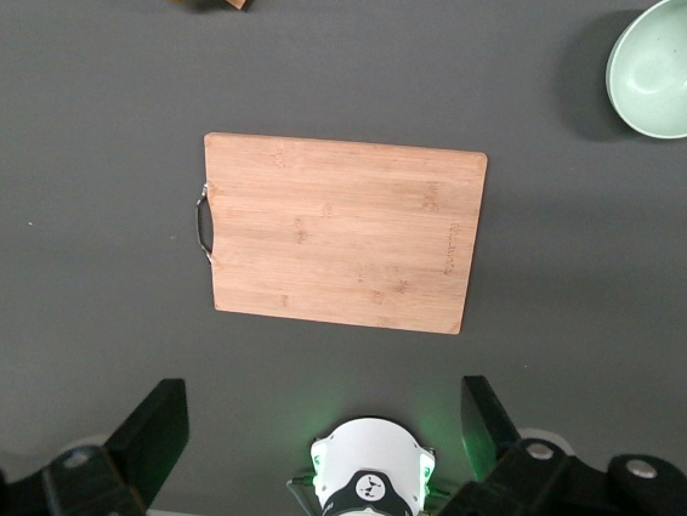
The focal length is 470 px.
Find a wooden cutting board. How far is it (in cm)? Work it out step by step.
Location: (336, 231)
Edge pixels: (213, 222), (474, 244)
Apparent size = √((474 - 213)² + (244 - 222)²) = 262 px
Physical size ≈ 32.5 cm
Distance = focal length · physical size / apparent size = 470 · 32.5 / 262 = 58.3 cm
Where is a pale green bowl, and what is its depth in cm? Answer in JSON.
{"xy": [674, 63], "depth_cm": 48.9}
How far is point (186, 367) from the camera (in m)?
0.688
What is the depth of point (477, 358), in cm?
63.9
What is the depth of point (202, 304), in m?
0.647
